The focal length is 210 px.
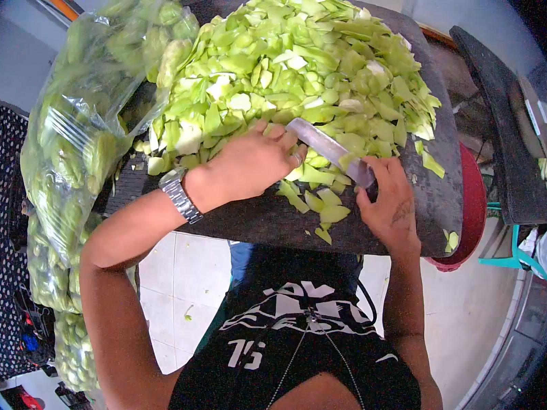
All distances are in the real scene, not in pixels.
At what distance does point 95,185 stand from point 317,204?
422mm

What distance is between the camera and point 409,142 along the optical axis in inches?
13.91

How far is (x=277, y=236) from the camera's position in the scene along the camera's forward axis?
0.374m

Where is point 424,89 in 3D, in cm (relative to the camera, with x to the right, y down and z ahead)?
(35.7, -26.0, 33.8)

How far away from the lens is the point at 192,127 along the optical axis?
1.234 feet

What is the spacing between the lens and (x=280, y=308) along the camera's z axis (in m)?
0.309

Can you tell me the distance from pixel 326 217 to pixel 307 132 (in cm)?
15.2

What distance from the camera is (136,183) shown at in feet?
1.291

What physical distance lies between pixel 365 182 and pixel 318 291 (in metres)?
0.226

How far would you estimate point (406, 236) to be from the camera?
0.258 m

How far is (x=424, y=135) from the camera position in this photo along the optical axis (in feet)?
1.100

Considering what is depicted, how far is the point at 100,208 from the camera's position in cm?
37.7

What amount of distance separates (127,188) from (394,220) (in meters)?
0.521

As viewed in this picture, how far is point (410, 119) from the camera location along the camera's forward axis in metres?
0.337

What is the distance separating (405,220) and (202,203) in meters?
0.274

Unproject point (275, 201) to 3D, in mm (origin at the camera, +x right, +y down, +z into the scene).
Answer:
(4, -5, 367)

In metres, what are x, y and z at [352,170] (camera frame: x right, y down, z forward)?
(0.139, -0.060, 0.347)

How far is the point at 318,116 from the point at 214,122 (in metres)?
0.194
